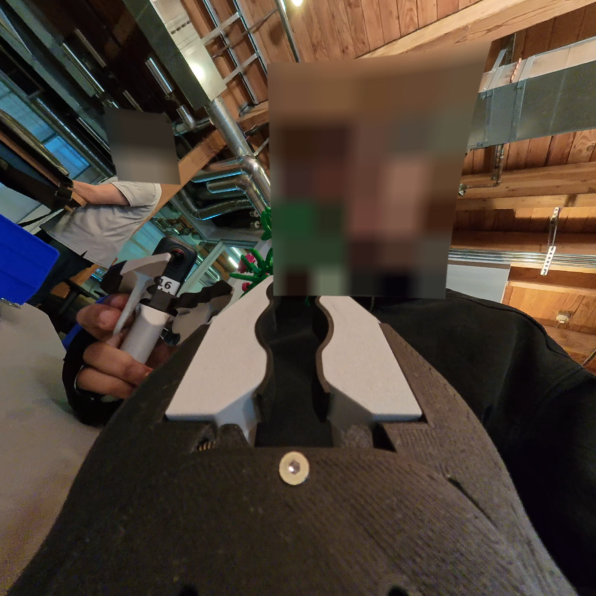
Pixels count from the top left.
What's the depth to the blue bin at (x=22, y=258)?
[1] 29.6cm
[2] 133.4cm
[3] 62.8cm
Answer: 1
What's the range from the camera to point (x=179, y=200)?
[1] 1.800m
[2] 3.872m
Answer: 2
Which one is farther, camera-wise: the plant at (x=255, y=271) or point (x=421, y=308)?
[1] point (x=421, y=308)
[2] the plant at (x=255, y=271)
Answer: 1
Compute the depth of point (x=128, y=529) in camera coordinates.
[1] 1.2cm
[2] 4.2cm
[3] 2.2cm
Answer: 2
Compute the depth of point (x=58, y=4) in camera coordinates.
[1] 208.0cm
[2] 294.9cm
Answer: 2
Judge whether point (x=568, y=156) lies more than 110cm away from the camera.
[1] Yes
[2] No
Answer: 1
